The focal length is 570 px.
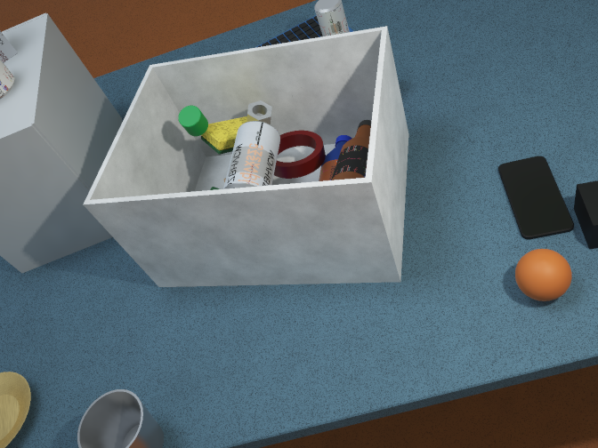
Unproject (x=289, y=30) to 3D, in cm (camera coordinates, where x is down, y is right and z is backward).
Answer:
(-43.2, -2.1, -126.7)

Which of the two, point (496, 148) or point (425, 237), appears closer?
point (425, 237)

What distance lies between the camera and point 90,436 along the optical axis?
0.735 meters

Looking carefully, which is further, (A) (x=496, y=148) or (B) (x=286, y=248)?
(A) (x=496, y=148)

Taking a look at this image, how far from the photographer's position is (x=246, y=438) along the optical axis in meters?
0.740

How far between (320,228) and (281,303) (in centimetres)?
17.1

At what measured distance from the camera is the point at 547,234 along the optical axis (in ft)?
2.574

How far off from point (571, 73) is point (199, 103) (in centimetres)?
64.1

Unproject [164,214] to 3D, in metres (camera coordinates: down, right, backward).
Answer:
(-0.013, -0.182, -0.767)

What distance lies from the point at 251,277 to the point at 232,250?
0.075m

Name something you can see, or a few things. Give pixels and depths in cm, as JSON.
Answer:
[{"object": "nut", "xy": [259, 108], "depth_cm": 93.9}, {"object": "ball", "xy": [543, 275], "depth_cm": 69.0}]

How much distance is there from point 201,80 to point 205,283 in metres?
0.338

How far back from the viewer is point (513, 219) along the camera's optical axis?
2.699 feet

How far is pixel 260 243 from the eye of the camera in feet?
2.584

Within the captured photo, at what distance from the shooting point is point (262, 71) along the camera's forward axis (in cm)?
91.6

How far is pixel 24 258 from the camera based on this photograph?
1035mm

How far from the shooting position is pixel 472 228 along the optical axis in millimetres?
833
